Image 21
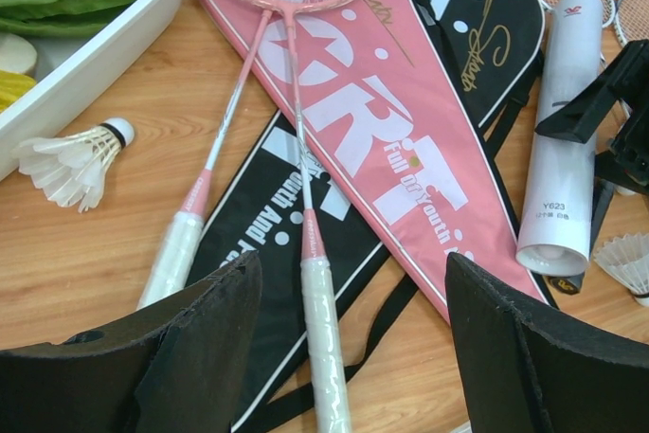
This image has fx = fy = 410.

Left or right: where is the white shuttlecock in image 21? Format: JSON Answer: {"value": "left"}
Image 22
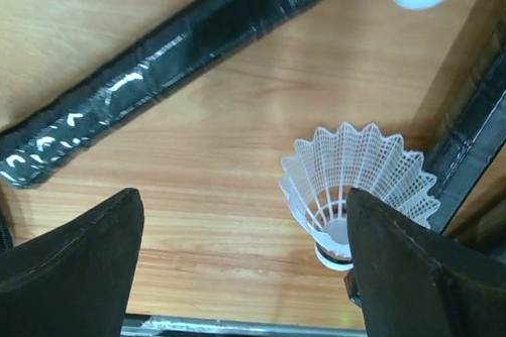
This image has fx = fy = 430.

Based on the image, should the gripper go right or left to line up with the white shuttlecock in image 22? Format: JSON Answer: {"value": "right"}
